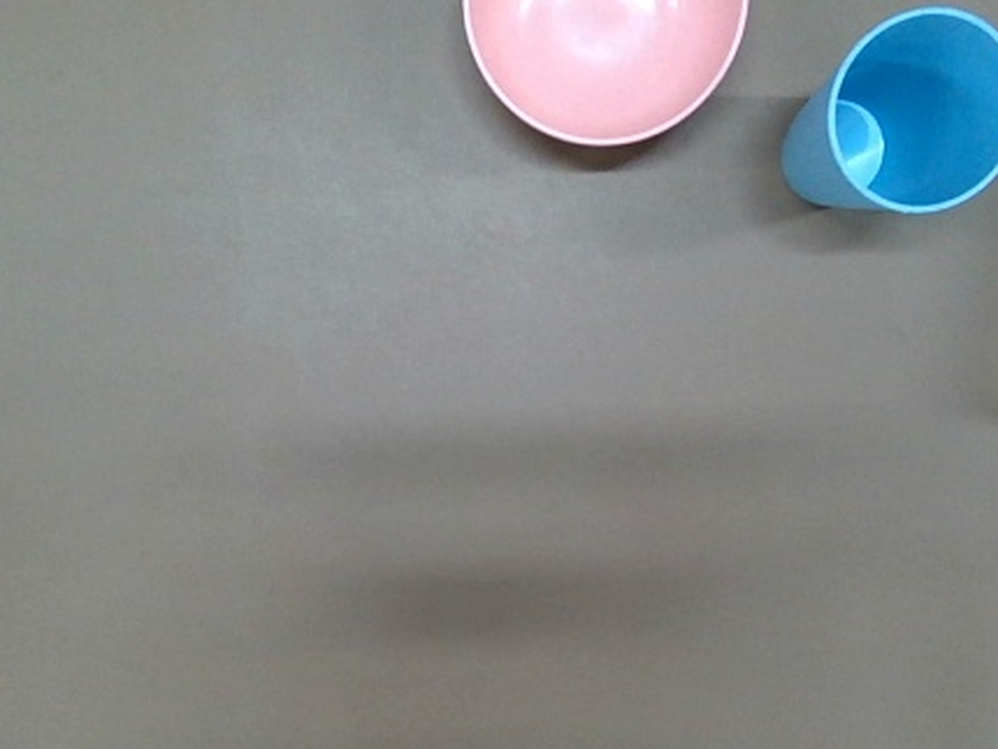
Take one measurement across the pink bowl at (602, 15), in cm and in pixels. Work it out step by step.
Real span ≈ 13.0 cm
Opposite edges: (467, 28), (741, 28)
Span in the image = 741 - 467 = 274 px
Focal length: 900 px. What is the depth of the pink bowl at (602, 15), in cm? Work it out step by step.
Distance from the camera = focal length × real span / span in the image = 900 × 13.0 / 274 = 42.7 cm
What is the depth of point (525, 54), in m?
0.46
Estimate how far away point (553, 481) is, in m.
0.52
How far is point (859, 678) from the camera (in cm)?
53.6
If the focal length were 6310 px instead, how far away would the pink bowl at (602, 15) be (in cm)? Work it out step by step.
Distance from the camera = focal length × real span / span in the image = 6310 × 13.0 / 274 = 299.4 cm
